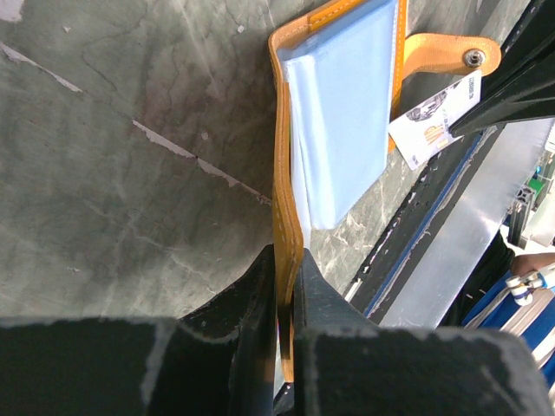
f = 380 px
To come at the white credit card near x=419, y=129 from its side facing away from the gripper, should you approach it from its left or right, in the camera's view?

Right.

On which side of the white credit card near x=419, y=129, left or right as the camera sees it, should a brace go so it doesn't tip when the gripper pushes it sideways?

Right.

